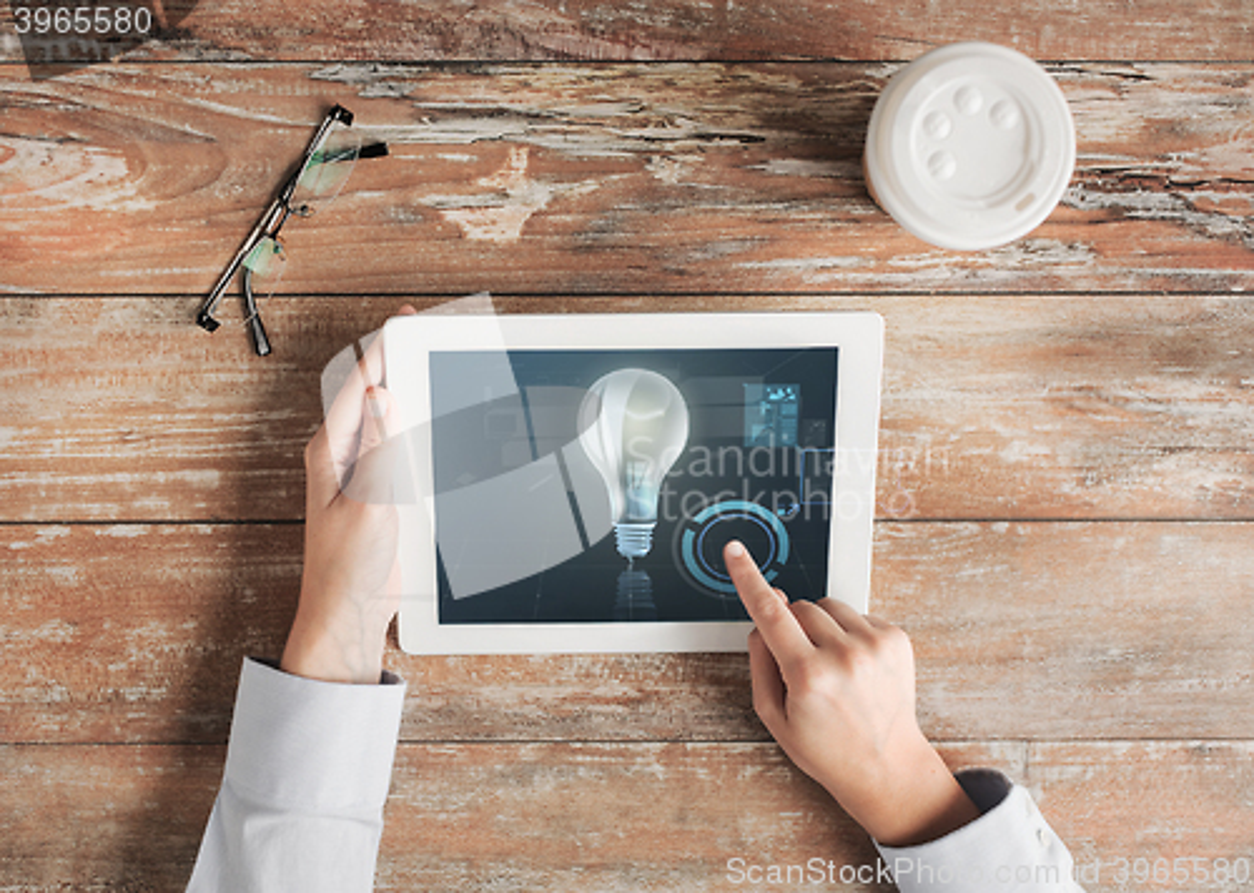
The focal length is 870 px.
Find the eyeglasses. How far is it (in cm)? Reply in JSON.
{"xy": [289, 201], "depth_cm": 42.2}
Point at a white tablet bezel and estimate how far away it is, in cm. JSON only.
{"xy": [625, 332], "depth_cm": 41.3}
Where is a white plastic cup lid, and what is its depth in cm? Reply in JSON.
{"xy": [969, 146], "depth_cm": 38.4}
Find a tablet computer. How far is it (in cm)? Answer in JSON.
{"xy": [625, 475], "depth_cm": 42.6}
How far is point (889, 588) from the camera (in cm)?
44.7
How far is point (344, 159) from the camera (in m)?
0.42
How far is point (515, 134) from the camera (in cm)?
42.3
